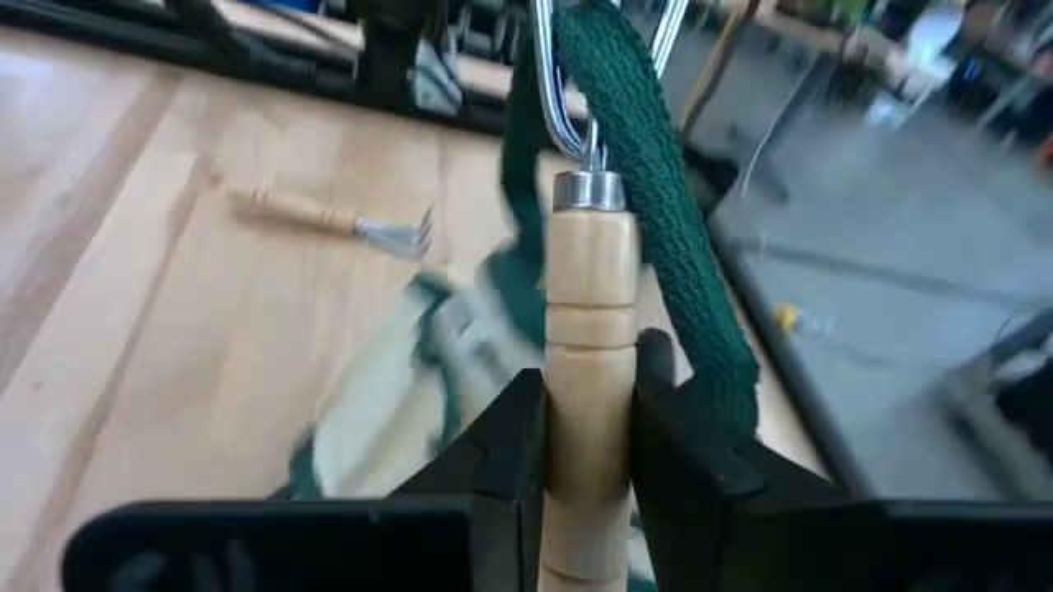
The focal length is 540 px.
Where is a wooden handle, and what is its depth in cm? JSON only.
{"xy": [290, 206], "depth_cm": 40.3}
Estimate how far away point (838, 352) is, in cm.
203.2
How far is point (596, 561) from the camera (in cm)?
9.9
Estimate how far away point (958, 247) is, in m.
3.13
